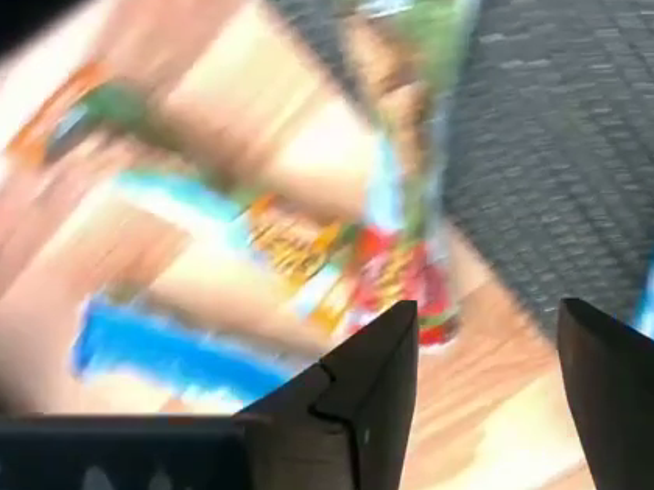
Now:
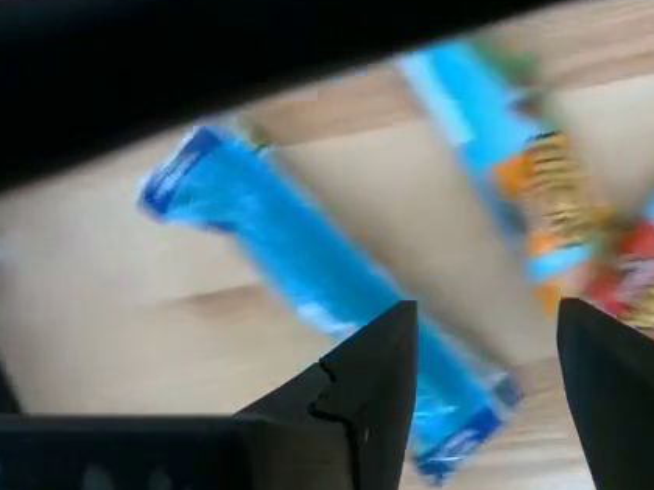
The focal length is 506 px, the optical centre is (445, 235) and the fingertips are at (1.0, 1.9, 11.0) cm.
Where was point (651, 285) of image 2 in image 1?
[379, 276]
